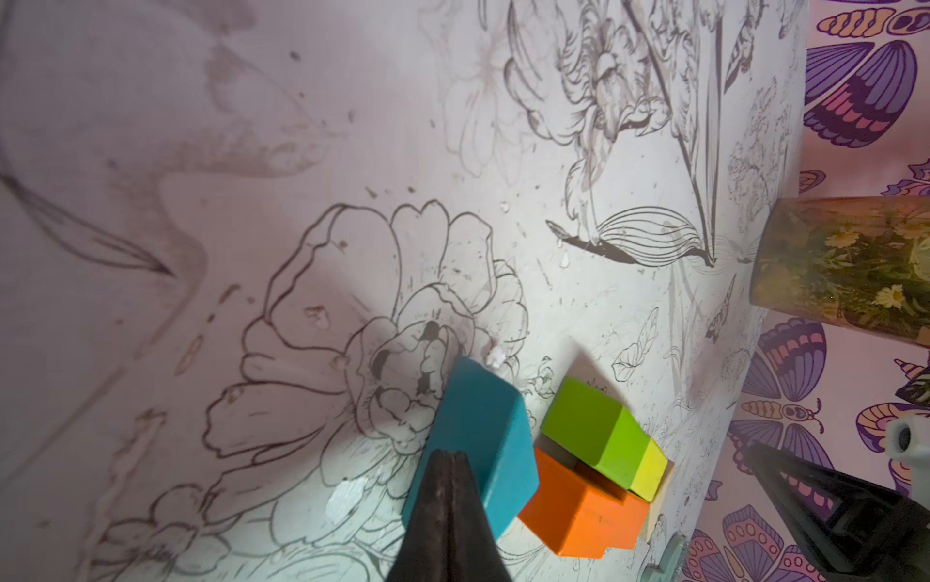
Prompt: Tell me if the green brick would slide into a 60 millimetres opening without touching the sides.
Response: Yes.

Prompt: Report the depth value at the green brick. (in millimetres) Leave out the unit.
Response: 151

